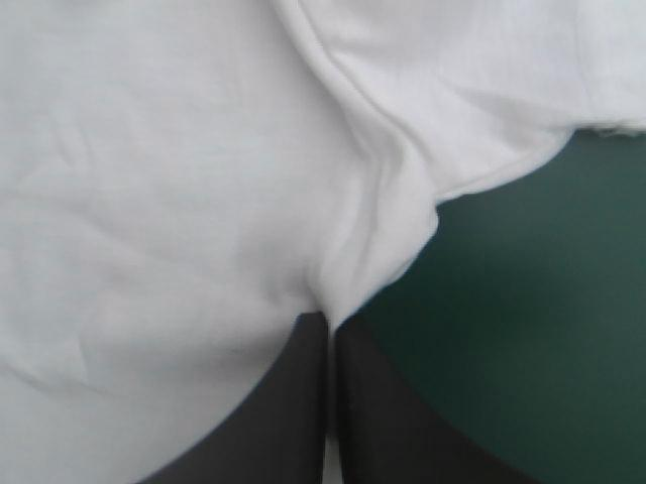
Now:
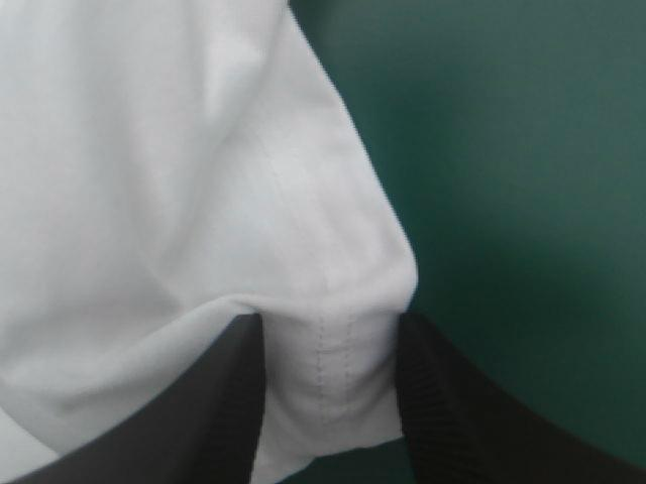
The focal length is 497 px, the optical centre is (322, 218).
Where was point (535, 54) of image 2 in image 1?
out of view
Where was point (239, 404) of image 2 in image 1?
on the gripper
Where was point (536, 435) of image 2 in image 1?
on the gripper
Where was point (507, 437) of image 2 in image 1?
on the gripper
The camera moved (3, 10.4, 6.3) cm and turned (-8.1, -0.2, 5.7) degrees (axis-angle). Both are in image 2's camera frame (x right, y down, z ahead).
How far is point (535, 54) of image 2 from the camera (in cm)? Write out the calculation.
In image 1: out of view, so can't triangulate
Estimated depth ≈ 10.7 cm
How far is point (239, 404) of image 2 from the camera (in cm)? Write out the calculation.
In image 1: it moves with the camera, so can't triangulate
Estimated depth ≈ 9.4 cm
